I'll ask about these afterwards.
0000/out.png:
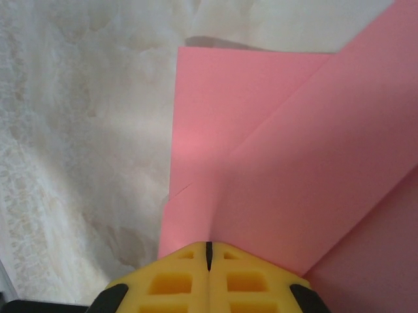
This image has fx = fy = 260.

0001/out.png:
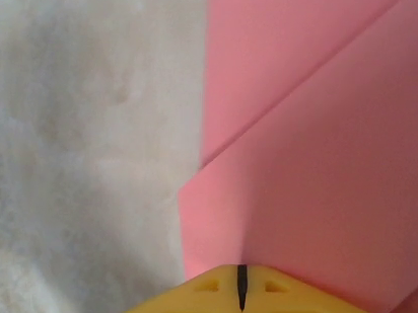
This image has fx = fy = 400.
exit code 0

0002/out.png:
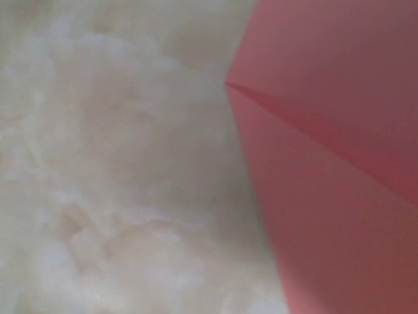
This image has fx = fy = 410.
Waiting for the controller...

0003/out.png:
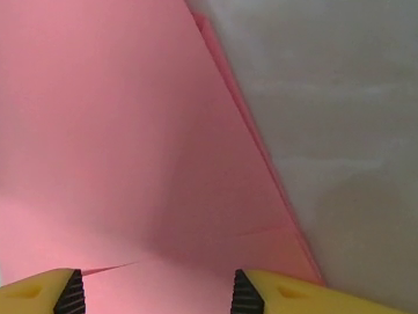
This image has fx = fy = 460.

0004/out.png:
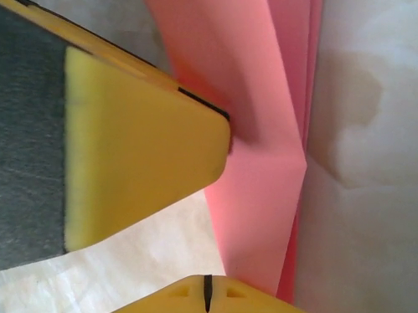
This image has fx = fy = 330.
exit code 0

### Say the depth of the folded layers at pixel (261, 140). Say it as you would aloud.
eighty-seven millimetres

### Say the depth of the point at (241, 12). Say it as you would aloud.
eighty-six millimetres

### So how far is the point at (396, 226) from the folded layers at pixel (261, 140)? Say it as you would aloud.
thirty-seven millimetres

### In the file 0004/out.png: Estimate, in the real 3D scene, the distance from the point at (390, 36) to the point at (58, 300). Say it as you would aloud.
two hundred eleven millimetres

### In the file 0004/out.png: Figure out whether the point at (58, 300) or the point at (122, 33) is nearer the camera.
the point at (122, 33)

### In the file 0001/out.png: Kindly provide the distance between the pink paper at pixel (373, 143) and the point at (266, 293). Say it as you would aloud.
thirty-five millimetres

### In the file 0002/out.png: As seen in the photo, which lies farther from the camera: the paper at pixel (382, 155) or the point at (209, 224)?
the point at (209, 224)

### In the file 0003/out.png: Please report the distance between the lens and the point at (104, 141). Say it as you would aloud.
one hundred eight millimetres

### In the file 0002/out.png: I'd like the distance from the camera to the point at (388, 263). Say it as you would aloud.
one hundred sixteen millimetres

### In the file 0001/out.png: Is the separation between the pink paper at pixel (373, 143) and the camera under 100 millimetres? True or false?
true

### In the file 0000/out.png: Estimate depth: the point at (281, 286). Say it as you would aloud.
sixty-two millimetres

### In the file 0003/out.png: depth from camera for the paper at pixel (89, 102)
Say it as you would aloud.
one hundred eight millimetres

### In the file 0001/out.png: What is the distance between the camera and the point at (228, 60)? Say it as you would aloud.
eighty-eight millimetres

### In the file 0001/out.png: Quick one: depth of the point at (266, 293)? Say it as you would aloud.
seventy-eight millimetres

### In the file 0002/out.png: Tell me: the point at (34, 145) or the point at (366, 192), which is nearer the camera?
the point at (366, 192)

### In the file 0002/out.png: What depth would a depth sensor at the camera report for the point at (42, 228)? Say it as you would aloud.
one hundred seventy-three millimetres

